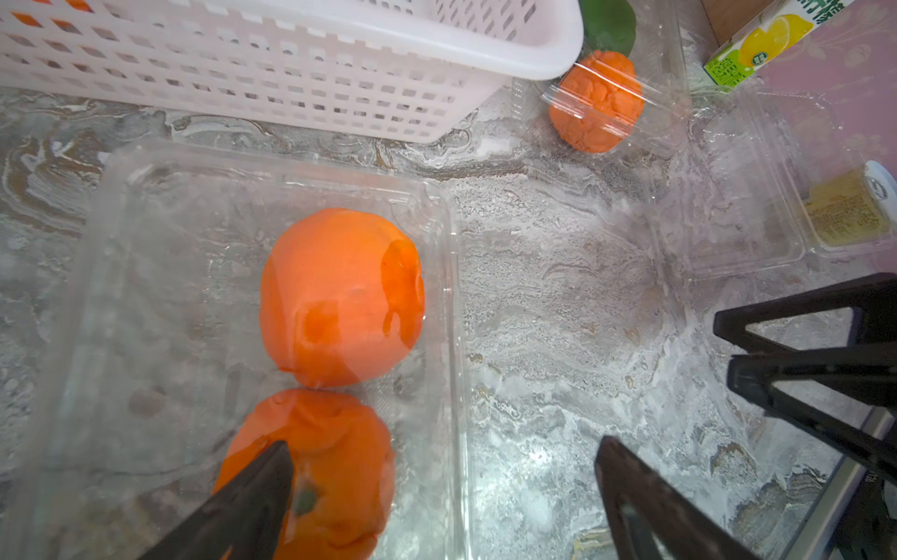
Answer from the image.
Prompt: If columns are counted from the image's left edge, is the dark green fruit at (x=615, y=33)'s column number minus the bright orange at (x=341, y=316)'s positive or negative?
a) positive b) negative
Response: a) positive

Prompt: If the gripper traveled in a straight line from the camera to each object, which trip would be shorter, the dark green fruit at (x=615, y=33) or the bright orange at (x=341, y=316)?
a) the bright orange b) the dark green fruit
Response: a) the bright orange

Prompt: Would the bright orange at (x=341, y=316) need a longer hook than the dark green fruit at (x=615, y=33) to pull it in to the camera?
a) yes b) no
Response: b) no

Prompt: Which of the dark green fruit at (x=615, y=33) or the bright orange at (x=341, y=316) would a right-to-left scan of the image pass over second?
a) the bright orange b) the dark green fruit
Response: a) the bright orange

